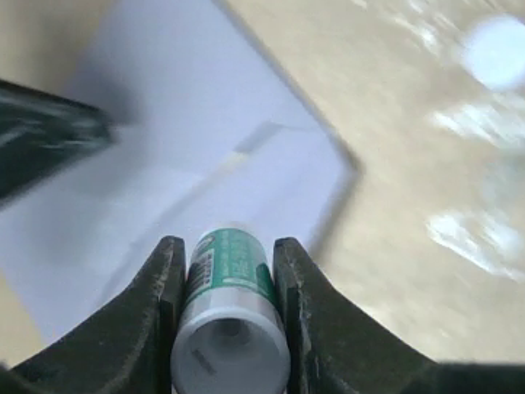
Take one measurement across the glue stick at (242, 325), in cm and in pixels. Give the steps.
True size ≈ 1.7 cm
Endpoints: (178, 325), (282, 325)
Size in the image = 282 - 178 = 104 px
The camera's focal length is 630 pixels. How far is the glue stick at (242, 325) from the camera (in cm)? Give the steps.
Distance = focal length · true size / size in the image = 630 · 1.7 / 104 = 10.3 cm
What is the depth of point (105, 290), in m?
0.323
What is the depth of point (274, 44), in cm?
23.9
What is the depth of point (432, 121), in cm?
21.0
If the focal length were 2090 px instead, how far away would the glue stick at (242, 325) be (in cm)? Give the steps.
Distance = focal length · true size / size in the image = 2090 · 1.7 / 104 = 34.2 cm
